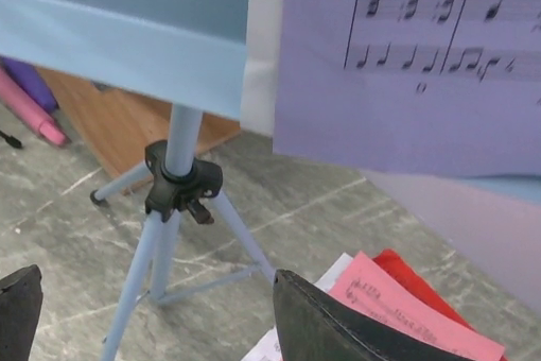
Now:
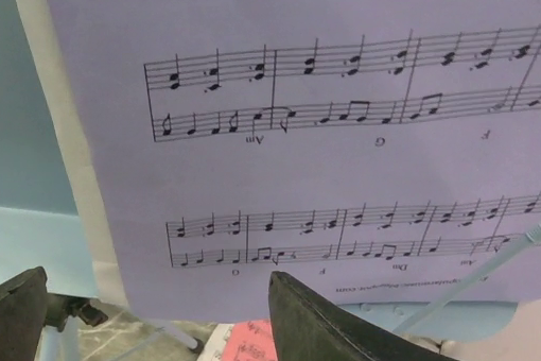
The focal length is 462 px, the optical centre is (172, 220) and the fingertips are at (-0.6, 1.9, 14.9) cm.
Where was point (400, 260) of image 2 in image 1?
out of view
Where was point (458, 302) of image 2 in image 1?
out of view
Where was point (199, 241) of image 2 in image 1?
[390, 29]
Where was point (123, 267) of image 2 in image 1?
[284, 64]
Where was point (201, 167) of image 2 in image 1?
out of view
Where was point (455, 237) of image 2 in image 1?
out of view
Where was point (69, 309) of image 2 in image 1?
[177, 200]
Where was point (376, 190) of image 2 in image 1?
out of view
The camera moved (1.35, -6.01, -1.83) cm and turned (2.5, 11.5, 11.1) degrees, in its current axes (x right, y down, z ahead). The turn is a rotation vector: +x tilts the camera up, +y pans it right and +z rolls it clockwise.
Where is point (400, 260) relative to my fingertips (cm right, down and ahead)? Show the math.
Same point in image 1: out of view, so can't triangulate
Depth by eye: about 15.5 cm
Right of the camera = (x - centre x) * depth / focal length = (400 - 172) * 15.5 / 462 = 7.6 cm
Down from the camera = (y - centre y) * depth / focal length = (260 - 220) * 15.5 / 462 = 1.3 cm
From the fingertips = (right, down, depth) - fingertips = (7.6, 1.3, 15.5) - (-0.6, 1.9, 14.9) = (8.2, -0.6, 0.6) cm
Between the fingers? no
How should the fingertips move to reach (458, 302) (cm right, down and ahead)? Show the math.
Same point in image 1: out of view, so can't triangulate
Depth by eye: about 18.0 cm
Right of the camera: about 11.3 cm
Down from the camera: about 3.2 cm
From the fingertips = (right, down, depth) - fingertips = (11.3, 3.2, 18.0) - (-0.6, 1.9, 14.9) = (11.9, 1.3, 3.1) cm
Between the fingers? no
